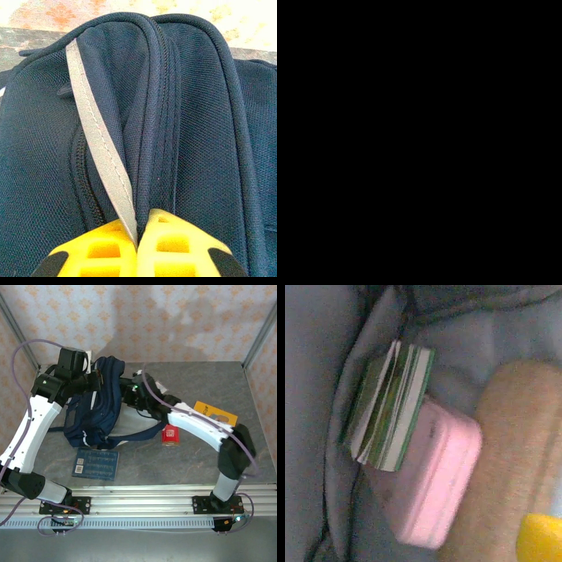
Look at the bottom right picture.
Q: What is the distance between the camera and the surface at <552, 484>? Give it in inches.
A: 8.0
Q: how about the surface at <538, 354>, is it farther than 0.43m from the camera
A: no
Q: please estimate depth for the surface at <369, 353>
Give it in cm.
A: 31.4
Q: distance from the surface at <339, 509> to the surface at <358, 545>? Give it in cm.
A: 3.5
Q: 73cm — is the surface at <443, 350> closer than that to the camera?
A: yes
